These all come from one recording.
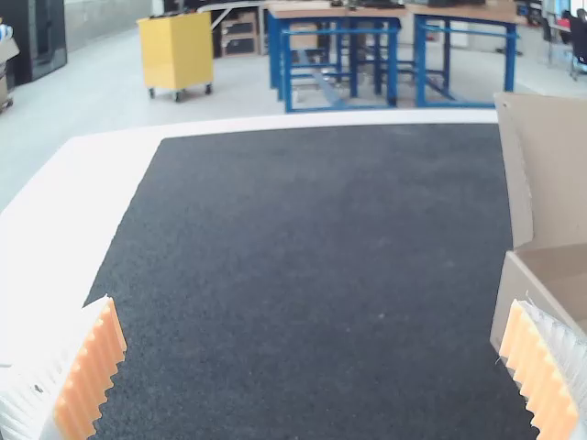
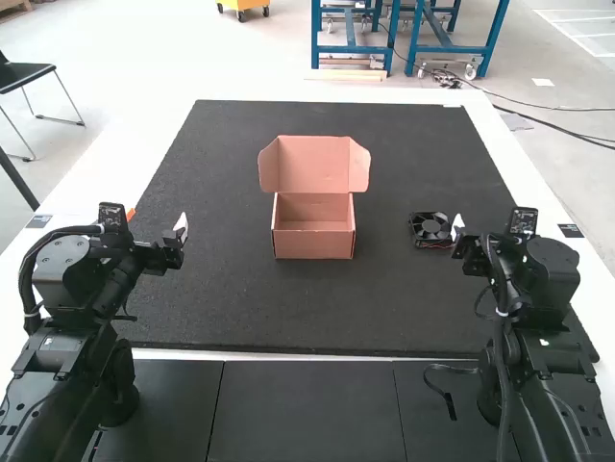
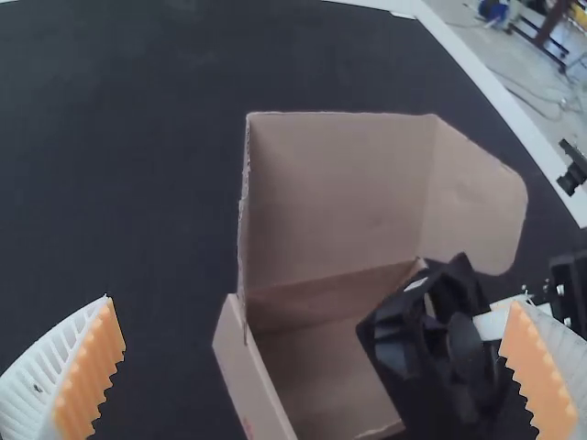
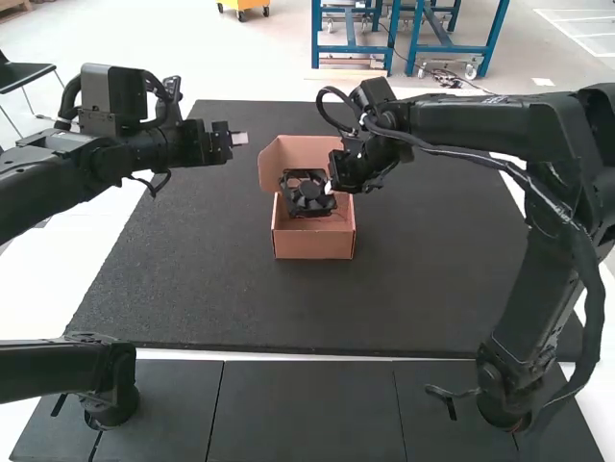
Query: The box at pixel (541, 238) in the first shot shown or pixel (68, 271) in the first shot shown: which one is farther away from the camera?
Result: pixel (68, 271) in the first shot shown
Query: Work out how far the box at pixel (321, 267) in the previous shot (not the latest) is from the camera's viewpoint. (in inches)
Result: roughly 14.7 inches
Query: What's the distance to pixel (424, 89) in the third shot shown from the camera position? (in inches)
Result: roughly 32.4 inches
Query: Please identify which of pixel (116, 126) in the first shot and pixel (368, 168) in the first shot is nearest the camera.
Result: pixel (368, 168) in the first shot
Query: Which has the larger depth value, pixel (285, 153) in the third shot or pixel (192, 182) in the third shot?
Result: pixel (192, 182) in the third shot
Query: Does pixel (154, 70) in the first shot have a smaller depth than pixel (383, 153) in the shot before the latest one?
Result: nope
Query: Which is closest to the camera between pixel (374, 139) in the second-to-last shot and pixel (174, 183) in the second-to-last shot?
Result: pixel (374, 139) in the second-to-last shot
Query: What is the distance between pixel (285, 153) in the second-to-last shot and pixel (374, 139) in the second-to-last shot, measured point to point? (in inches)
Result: roughly 2.7 inches
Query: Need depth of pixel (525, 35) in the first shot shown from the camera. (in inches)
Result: roughly 293.1 inches
